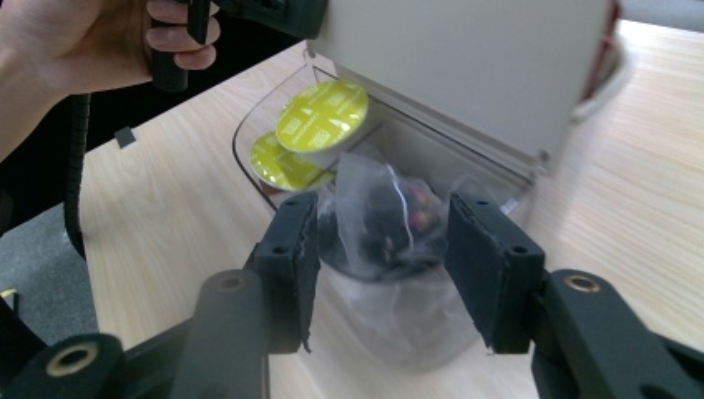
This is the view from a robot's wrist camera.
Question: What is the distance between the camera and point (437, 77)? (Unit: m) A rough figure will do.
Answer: 0.14

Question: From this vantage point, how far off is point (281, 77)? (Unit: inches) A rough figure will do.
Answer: 19

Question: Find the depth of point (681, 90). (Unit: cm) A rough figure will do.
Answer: 31

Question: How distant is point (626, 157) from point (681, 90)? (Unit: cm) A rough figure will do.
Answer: 10

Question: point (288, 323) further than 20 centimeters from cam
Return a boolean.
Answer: False

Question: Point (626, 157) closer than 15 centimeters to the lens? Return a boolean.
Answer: False

